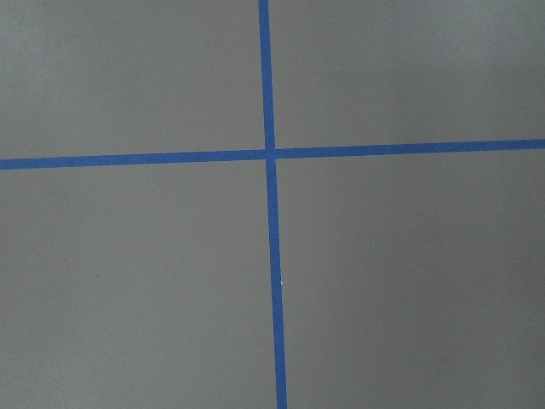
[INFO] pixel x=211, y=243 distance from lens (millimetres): 398
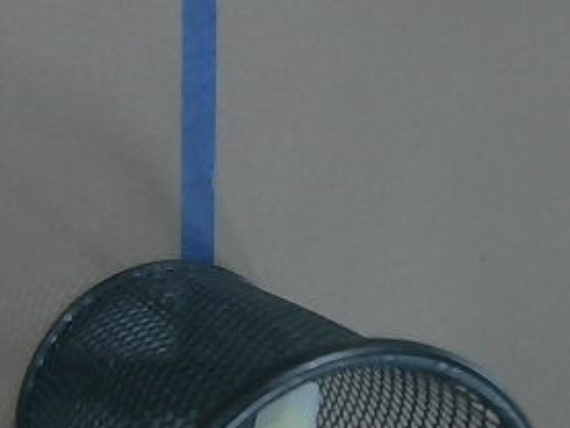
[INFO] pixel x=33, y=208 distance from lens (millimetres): 235
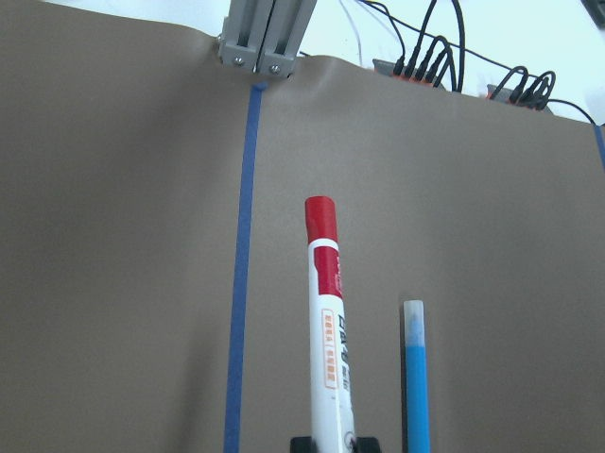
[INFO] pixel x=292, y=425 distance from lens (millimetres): 293
